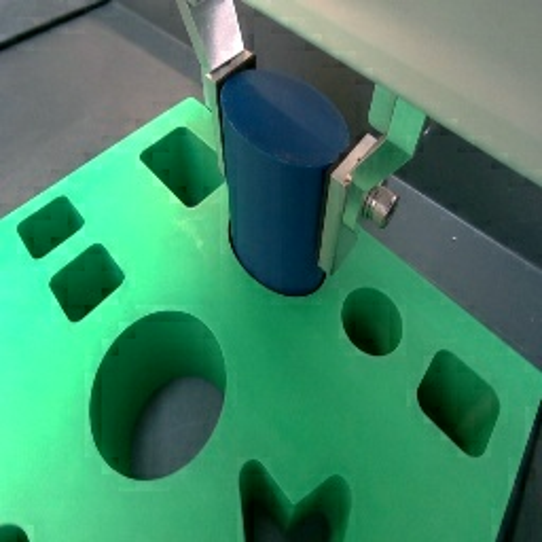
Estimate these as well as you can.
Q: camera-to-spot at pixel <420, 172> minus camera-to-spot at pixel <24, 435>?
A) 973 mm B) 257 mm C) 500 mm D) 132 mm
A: D
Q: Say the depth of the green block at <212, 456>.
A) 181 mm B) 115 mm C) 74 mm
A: B
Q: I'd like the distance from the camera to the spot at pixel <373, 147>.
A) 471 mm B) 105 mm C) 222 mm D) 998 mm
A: B
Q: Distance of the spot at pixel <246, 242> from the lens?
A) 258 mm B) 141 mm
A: B
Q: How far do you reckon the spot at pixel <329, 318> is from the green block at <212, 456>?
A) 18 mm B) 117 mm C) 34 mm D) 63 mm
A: D
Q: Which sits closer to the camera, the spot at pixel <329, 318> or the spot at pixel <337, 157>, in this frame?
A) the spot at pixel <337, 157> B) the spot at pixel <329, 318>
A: A
